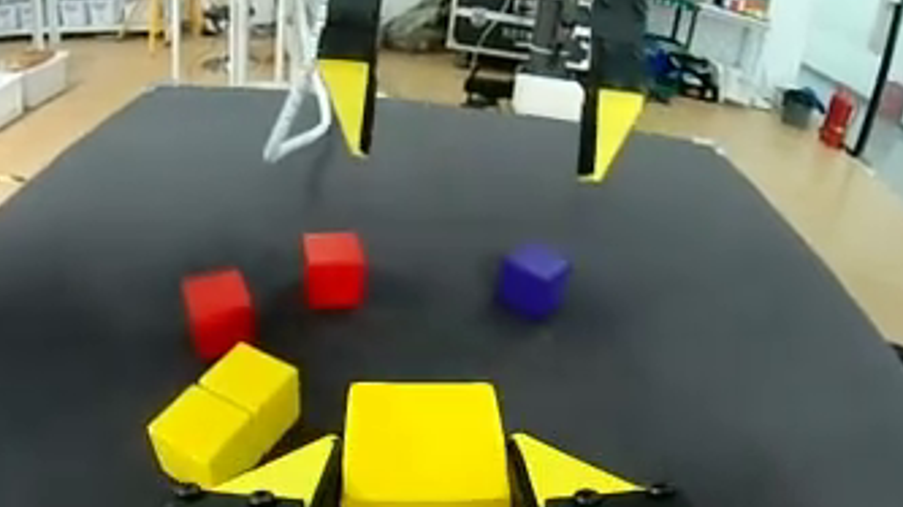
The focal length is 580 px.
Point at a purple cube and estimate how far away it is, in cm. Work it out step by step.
Location: (532, 275)
Endpoints: (521, 316), (543, 244)
Apparent size = √((543 - 521)² + (316 - 244)²) = 75 px
Physical size ≈ 4.4 cm
Distance from the camera = focal length · physical size / apparent size = 580 · 4.4 / 75 = 34.0 cm
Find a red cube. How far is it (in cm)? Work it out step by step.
Location: (334, 261)
Endpoints: (334, 234), (334, 307)
Apparent size = 307 - 234 = 73 px
Physical size ≈ 4.0 cm
Distance from the camera = focal length · physical size / apparent size = 580 · 4.0 / 73 = 31.8 cm
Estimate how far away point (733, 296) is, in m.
0.36
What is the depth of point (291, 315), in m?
0.30
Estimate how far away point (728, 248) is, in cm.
42.5
